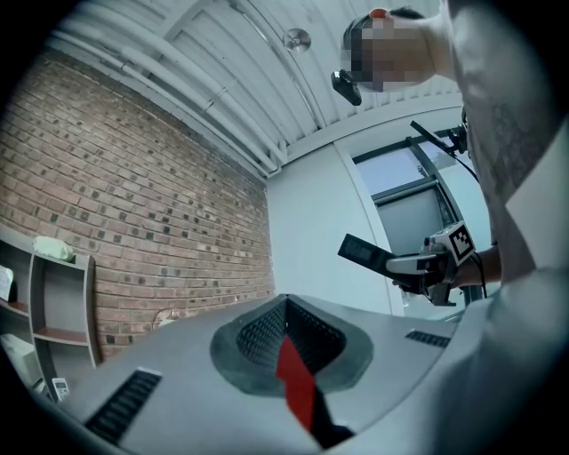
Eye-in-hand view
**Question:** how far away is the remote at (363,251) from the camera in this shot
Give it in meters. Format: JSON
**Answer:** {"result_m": 0.24}

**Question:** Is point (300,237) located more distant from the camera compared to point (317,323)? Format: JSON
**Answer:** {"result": true}

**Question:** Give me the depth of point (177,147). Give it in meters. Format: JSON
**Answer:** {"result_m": 0.80}

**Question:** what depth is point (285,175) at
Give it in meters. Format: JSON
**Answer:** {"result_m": 1.76}

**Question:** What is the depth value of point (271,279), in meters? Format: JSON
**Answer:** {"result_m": 1.38}

